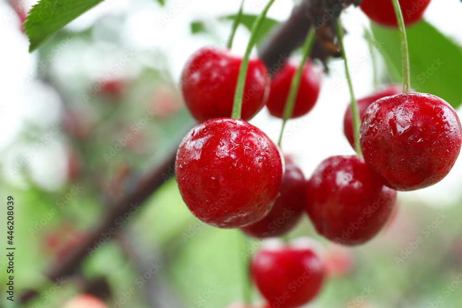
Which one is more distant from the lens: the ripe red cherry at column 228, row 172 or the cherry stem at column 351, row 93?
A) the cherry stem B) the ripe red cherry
A
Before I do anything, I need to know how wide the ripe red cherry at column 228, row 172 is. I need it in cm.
2.0 cm.
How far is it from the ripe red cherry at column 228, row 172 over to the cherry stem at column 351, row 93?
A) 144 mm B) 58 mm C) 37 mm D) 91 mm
C
